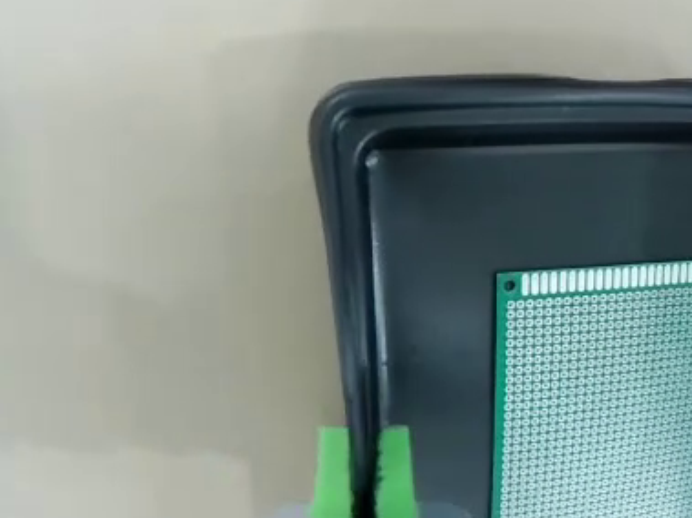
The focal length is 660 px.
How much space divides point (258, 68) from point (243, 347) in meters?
0.067

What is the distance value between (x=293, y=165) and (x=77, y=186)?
0.053 metres

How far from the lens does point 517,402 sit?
16.7 centimetres

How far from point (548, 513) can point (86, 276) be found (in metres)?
0.143

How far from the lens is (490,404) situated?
0.167 m

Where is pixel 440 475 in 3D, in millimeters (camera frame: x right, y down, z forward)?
(25, 58, 170)

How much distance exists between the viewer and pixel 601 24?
150mm

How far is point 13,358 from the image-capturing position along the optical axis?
0.518ft

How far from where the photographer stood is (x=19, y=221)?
0.495 ft

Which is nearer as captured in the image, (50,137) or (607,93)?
(607,93)

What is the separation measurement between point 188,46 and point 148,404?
90mm

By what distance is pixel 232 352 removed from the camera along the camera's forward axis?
161mm

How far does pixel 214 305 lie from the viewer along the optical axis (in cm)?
15.8

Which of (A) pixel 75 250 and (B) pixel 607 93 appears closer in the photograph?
(B) pixel 607 93

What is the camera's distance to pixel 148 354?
16.0 centimetres

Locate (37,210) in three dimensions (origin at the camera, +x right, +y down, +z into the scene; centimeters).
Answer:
(-7.6, -1.2, 15.1)

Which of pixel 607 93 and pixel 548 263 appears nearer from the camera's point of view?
pixel 607 93

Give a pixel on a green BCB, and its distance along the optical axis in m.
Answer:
(623, 424), 0.171 m
